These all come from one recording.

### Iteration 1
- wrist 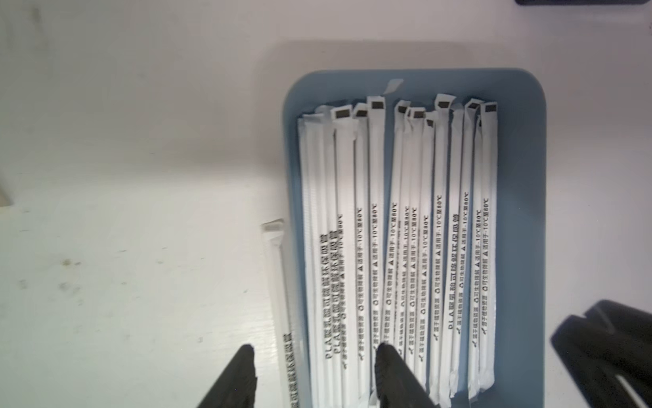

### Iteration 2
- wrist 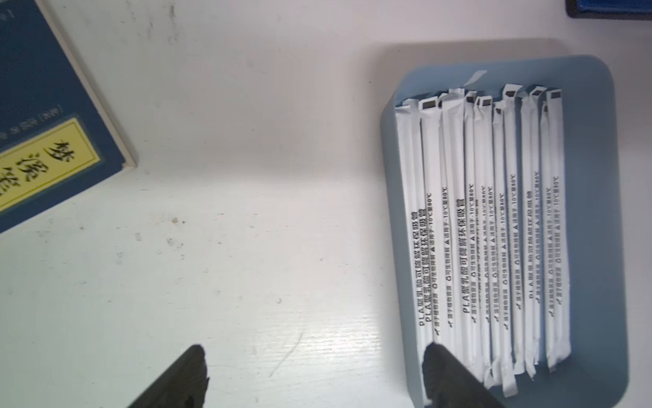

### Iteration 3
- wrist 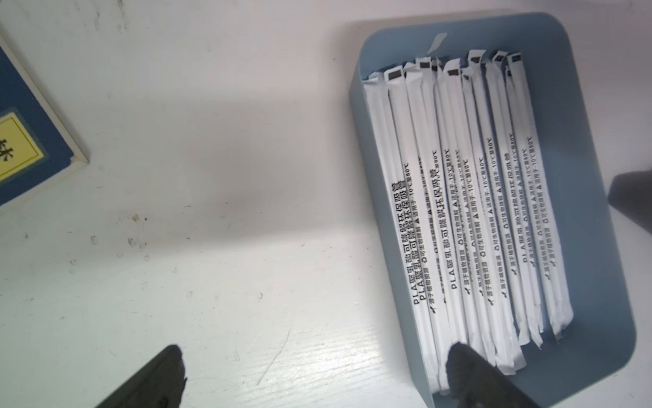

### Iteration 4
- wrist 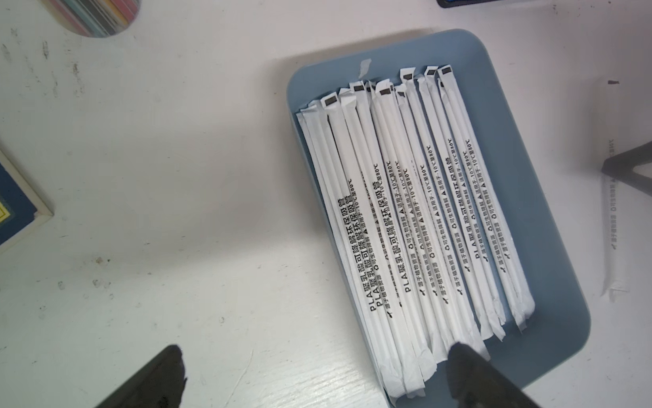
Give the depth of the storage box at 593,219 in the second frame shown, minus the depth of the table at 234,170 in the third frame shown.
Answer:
38 millimetres
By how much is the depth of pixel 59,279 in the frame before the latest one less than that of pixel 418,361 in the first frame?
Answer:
53 millimetres
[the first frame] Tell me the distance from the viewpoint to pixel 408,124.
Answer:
Roughly 205 millimetres
